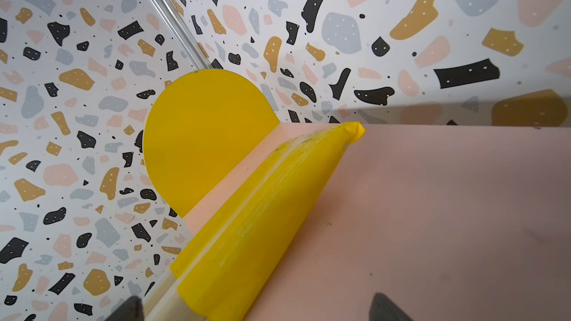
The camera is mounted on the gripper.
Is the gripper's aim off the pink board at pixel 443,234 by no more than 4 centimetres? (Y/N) N
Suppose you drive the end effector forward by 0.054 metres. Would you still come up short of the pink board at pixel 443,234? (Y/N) N
